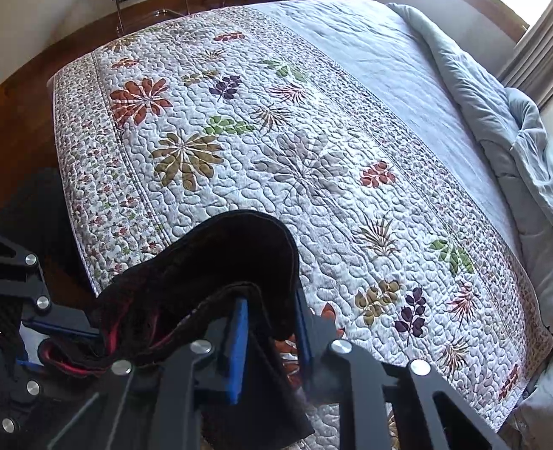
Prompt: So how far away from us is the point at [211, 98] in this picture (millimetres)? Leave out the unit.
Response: 525

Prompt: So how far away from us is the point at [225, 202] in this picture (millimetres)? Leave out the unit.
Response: 429

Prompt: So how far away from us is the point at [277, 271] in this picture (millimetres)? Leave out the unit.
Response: 113

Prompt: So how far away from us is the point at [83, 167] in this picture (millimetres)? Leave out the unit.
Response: 412

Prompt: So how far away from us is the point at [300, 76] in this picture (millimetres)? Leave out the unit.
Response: 617

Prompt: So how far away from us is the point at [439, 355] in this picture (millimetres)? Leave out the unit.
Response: 361

